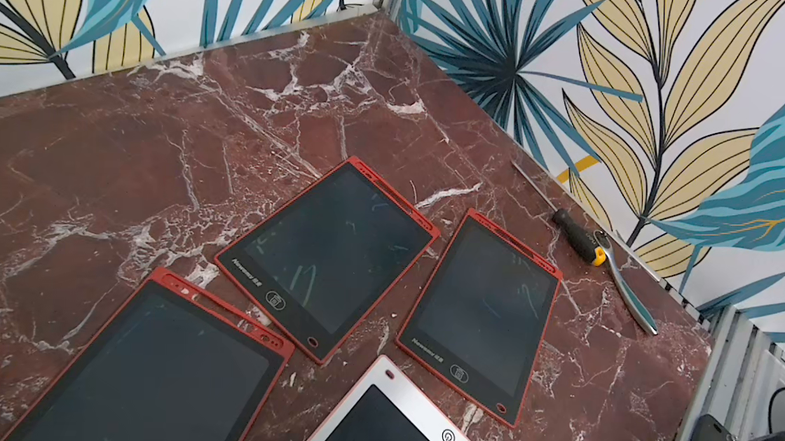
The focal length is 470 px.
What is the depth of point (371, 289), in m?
0.497
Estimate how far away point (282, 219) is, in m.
0.507
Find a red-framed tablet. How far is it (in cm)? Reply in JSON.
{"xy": [331, 250], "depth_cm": 50.8}
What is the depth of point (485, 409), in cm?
46.6
